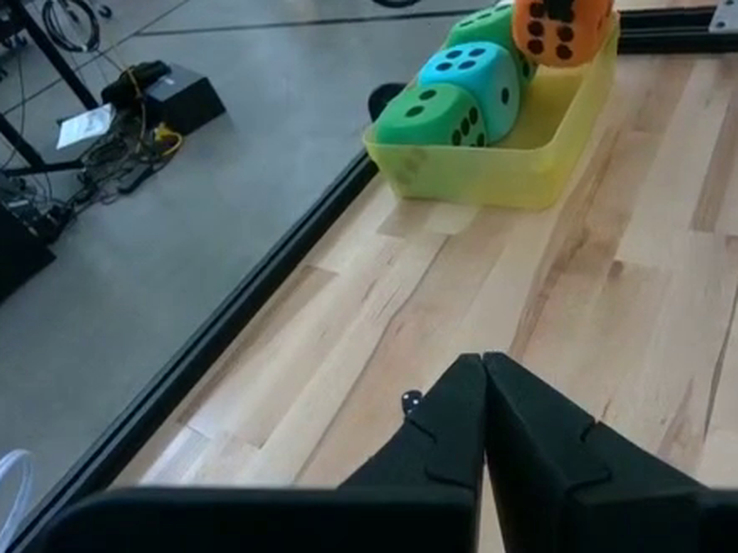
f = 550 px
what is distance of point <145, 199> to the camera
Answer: approx. 277.3 centimeters
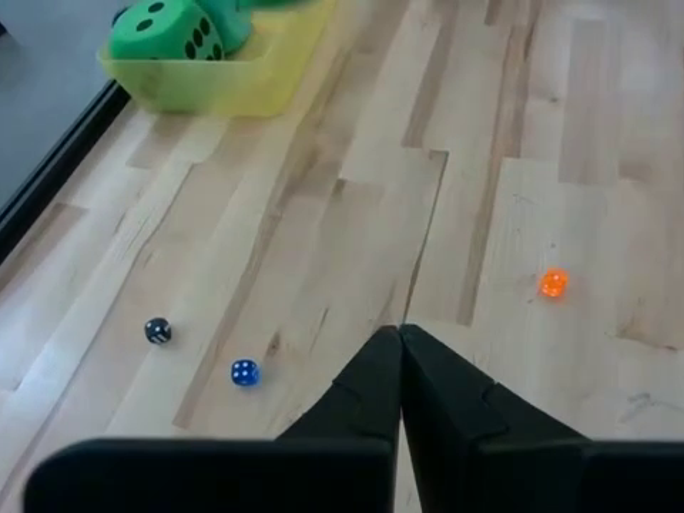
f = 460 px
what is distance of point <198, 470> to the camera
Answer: approx. 3.5 centimeters
